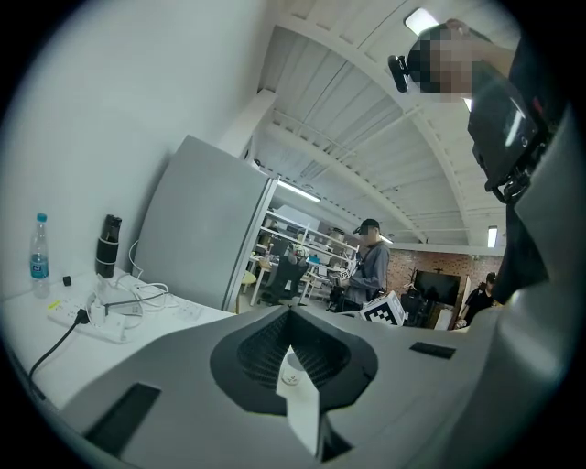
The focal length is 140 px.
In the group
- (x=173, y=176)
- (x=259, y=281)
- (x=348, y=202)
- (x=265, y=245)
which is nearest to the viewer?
(x=173, y=176)

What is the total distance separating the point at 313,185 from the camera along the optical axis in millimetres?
3371

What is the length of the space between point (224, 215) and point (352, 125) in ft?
6.437

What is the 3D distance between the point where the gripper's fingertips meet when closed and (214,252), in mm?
653

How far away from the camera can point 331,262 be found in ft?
13.865

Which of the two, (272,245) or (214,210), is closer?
(214,210)

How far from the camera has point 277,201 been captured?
152.06 inches

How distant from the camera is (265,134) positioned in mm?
2006

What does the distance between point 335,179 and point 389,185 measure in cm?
110.5

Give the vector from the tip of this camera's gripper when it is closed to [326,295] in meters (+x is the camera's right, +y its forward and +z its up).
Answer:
(0.936, 3.657, -1.677)

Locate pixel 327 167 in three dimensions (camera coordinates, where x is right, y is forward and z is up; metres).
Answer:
(0.604, 2.313, 1.218)

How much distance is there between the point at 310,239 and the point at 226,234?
10.666 feet

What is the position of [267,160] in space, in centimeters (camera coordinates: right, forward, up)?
(-59.0, 296.3, 171.7)

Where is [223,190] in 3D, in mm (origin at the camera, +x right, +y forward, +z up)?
(-345, 633, 224)

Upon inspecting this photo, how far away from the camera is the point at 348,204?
367.2cm

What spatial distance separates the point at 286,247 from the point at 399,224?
11.100 ft

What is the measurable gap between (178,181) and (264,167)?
3.134 metres

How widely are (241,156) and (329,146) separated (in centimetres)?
147.8

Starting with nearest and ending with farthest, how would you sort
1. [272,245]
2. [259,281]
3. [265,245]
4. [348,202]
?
[259,281]
[272,245]
[265,245]
[348,202]

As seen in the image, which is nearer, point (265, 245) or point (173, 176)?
point (173, 176)

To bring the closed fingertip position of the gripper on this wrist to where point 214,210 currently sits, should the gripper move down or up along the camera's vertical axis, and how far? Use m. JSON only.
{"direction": "up", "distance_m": 0.175}

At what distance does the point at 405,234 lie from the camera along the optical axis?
143.68 inches

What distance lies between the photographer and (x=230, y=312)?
597mm

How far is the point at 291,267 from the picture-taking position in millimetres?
2111

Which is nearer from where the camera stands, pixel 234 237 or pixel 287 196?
pixel 234 237

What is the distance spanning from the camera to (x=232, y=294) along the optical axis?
0.664m

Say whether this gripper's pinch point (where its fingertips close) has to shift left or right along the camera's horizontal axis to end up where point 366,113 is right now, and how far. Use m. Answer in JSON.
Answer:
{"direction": "right", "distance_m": 0.870}
